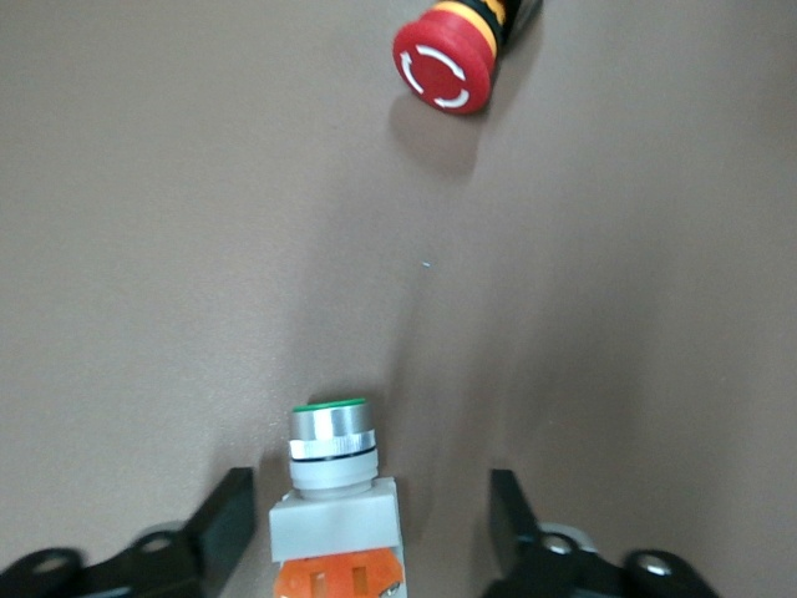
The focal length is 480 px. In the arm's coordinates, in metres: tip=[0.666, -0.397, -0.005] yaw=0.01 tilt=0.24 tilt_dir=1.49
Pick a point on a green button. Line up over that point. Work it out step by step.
Green button: pixel (331, 464)
Going straight down, the gripper lands at: (372, 487)
Error right in the image ≈ -0.011 m
Error up in the image ≈ 0.011 m
Image right, in the arm's axes = (cos(yaw), sin(yaw)) = (cos(0.01), sin(0.01)) = (1.000, 0.010)
Image up, in the arm's axes = (-sin(yaw), cos(yaw)) = (-0.010, 1.000)
Move = error right × image right + error up × image up = -0.011 × (1.000, 0.010) + 0.011 × (-0.010, 1.000) = (-0.011, 0.011) m
New position = tip + move = (0.666, -0.397) + (-0.011, 0.011) = (0.655, -0.386) m
Distance to move = √((-0.011)² + 0.011²) = 0.016 m
Lined up before moving (within 0.02 m)? 0.016 < 0.02, so yes
